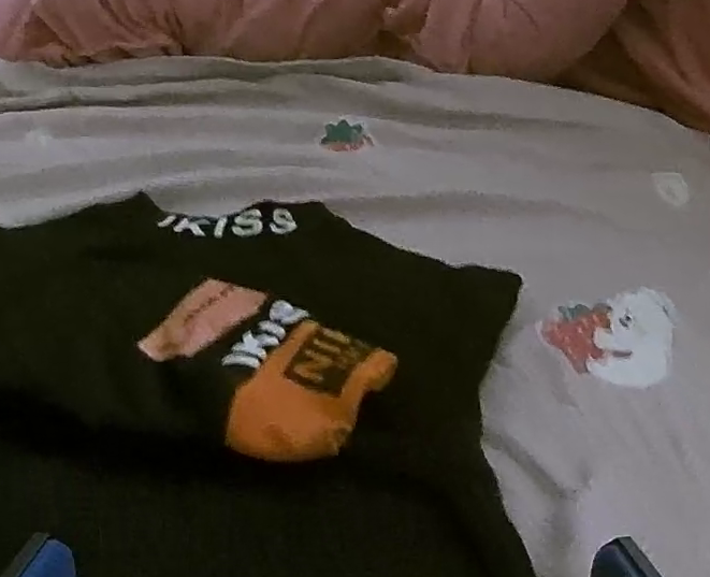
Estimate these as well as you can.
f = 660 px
The distance from the camera to pixel (168, 516) is 235 millimeters.
Seen from the camera, pixel (212, 493) lies at a depth of 249 millimeters.
Weighing pixel (356, 92) against pixel (327, 543) for camera distance, the nearer is pixel (327, 543).
Measured in 3D, the distance from pixel (411, 312) to pixel (173, 562) is 194 millimeters.
The additional distance from the camera to pixel (411, 312), beyond pixel (288, 365), is 52 millimeters.
The estimated depth of pixel (173, 562) from the camera is 212 millimeters.
The actual distance between pixel (327, 543) and pixel (288, 365) is close to 99 millimeters.
